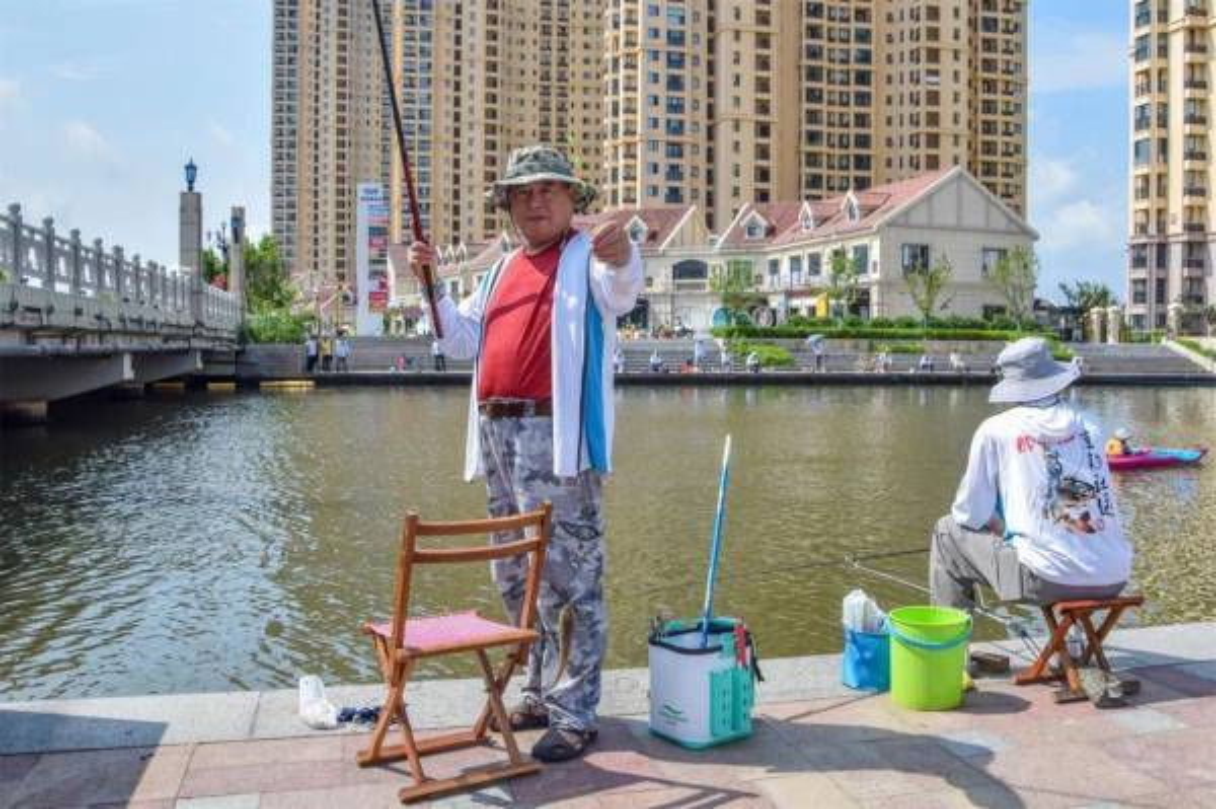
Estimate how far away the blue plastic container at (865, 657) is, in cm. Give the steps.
Endpoints: (865, 631), (865, 692)
True span ≈ 28.7 cm
Apparent span = 692 - 631 = 61 px
Focal length ≈ 1190 px
Depth = focal length · true span / apparent span = 1190 · 28.7 / 61 = 559.9 cm
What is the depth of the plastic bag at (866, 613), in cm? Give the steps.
Endpoints: (841, 614), (886, 614)
True span ≈ 21.1 cm
Apparent span = 886 - 841 = 45 px
Depth = focal length · true span / apparent span = 1190 · 21.1 / 45 = 558.0 cm
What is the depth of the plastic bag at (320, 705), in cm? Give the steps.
Endpoints: (316, 674), (316, 729)
True span ≈ 22.9 cm
Apparent span = 729 - 674 = 55 px
Depth = focal length · true span / apparent span = 1190 · 22.9 / 55 = 495.5 cm
